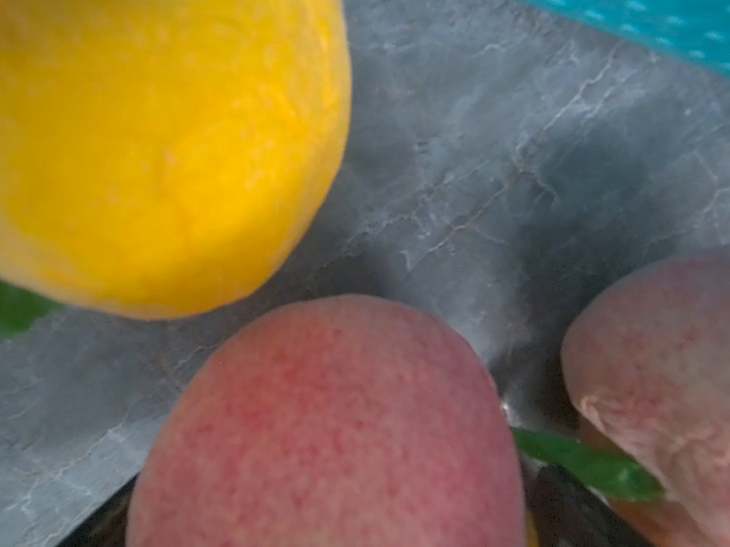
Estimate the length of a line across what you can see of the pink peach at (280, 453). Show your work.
Physical span ≈ 6.0 cm
Endpoints: (151, 453), (516, 453)
Apparent span = 516 − 151 = 365 px
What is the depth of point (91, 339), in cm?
10.7
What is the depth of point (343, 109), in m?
0.07
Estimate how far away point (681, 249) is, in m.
0.13
